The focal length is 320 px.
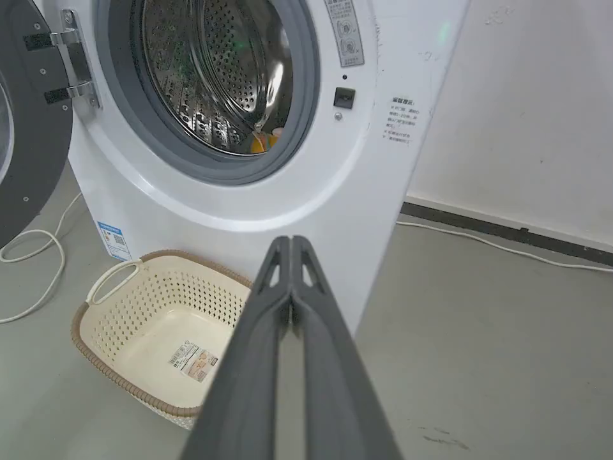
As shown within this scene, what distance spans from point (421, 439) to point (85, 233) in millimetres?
932

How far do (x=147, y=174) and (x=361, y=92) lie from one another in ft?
1.31

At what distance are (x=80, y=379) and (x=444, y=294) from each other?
2.627 ft

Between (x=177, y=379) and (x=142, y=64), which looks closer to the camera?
(x=142, y=64)

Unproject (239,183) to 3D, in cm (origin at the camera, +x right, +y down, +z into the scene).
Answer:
(-10.6, -7.3, 48.6)

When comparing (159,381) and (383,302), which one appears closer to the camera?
(159,381)

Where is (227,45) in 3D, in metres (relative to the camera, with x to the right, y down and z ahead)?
(-0.193, -0.448, 0.737)

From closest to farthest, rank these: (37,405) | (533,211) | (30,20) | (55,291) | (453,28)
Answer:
(453,28)
(30,20)
(37,405)
(55,291)
(533,211)

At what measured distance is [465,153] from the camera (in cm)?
85.8

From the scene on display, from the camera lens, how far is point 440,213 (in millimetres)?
972

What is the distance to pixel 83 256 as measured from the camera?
75.9cm

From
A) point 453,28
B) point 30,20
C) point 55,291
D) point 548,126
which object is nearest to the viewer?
point 453,28

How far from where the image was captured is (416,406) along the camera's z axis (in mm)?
574

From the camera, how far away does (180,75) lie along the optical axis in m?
0.71

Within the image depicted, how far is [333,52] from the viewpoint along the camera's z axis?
33.8 cm

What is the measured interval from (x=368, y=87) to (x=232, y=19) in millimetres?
534

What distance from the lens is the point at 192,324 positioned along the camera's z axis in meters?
0.64

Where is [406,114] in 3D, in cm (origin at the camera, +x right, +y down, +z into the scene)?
(10.4, -12.1, 33.4)

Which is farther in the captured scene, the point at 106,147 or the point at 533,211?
the point at 533,211

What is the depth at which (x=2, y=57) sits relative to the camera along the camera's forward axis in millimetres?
348

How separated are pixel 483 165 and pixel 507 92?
0.612 ft

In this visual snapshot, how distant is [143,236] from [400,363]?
0.59 meters

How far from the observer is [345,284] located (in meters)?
0.52
